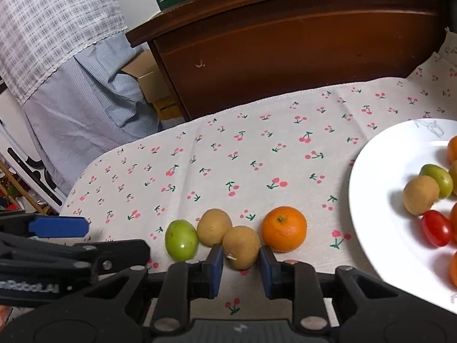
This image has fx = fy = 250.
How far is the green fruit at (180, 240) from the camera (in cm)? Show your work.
Physical span ≈ 2.6 cm
Edges: (164, 240), (198, 240)
Apparent span = 198 - 164 = 34 px
Distance from the camera = focal length · physical span / apparent span = 250 · 2.6 / 34 = 19.1 cm
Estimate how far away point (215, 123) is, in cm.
32.0
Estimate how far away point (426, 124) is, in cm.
19.3
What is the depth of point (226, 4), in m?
0.253
